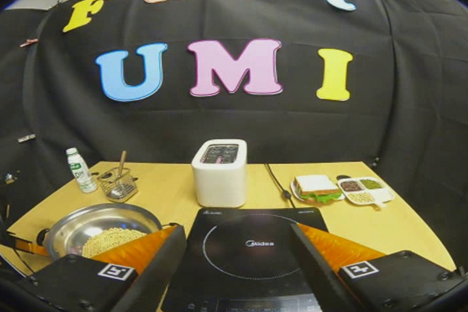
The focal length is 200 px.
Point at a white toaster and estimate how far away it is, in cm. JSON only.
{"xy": [219, 162], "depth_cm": 43.0}
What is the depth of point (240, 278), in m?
0.244
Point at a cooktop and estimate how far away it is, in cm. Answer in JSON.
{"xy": [239, 278], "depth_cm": 24.3}
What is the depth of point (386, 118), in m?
0.698
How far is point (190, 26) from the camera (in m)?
0.563
